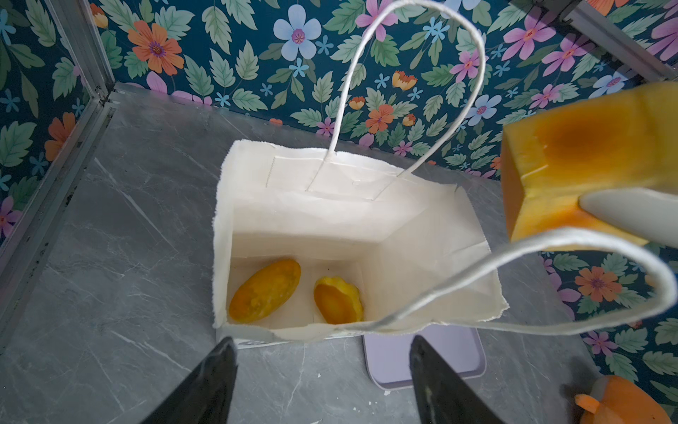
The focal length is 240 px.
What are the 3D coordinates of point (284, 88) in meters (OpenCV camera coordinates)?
(-0.091, -0.262, 0.528)

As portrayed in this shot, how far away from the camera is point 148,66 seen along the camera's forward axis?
467mm

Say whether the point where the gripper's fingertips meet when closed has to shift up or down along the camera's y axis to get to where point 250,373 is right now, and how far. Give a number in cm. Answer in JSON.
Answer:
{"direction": "down", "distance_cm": 15.7}

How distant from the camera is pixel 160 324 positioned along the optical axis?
31.8 cm

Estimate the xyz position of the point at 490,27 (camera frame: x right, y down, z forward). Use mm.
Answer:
(326, -343, 465)

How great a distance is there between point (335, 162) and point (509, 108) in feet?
2.220

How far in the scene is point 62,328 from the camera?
0.282m

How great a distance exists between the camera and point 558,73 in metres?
0.555

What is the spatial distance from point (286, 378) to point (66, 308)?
0.960 ft

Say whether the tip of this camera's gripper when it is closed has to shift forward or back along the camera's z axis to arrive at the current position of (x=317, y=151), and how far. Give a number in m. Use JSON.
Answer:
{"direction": "forward", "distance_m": 0.101}

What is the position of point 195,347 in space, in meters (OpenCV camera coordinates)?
(-0.175, 0.169, 0.321)

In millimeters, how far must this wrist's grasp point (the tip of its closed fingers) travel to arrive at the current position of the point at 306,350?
314

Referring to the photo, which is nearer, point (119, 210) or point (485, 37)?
point (119, 210)

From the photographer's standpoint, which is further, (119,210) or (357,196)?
(119,210)

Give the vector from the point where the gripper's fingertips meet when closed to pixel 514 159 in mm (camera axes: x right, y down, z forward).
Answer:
(111, -81, 44)

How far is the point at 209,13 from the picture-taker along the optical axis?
0.407 meters

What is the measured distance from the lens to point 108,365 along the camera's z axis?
28.3cm

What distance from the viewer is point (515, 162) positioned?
138 millimetres

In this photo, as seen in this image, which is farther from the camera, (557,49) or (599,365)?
(599,365)

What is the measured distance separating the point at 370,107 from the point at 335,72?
12.5 centimetres

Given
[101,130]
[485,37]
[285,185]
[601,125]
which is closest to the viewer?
[601,125]

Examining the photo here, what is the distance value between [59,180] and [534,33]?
35.68 inches

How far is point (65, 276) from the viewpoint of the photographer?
30.5 centimetres

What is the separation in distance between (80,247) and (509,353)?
797 mm

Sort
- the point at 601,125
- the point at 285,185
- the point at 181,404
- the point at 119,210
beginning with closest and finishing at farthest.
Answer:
the point at 181,404 → the point at 601,125 → the point at 285,185 → the point at 119,210

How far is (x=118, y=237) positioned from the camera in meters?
0.347

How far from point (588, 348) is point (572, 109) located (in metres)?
0.894
